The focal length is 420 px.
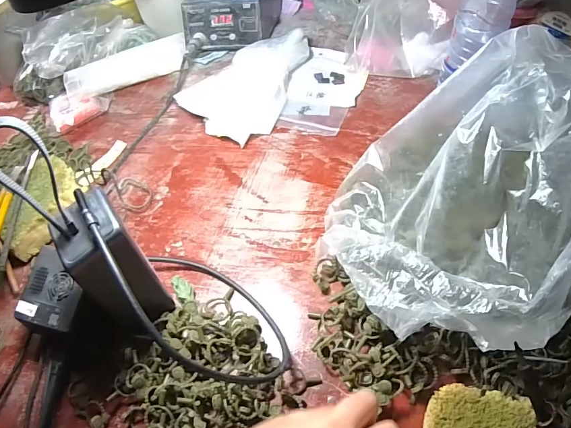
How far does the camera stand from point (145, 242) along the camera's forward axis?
0.404 m

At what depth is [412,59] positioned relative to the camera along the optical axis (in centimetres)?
51.5

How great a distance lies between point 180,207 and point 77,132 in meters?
0.231

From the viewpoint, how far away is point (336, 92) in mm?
507

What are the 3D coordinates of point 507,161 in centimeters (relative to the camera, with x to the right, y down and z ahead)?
(15.2, -4.1, 25.9)

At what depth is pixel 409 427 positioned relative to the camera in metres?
0.280

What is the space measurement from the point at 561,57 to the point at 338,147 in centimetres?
27.5

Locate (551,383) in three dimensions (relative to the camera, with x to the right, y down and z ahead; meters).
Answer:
(0.227, 0.141, 0.281)

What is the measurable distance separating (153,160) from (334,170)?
210 mm

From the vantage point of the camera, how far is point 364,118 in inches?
19.09

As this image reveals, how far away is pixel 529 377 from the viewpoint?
0.281 metres

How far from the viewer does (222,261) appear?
38.4cm

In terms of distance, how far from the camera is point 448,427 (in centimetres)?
24.1

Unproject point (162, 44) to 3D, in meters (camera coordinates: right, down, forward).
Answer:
(-0.181, -0.245, 0.546)

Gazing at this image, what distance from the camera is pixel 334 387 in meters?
0.306

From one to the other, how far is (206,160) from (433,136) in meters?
0.254
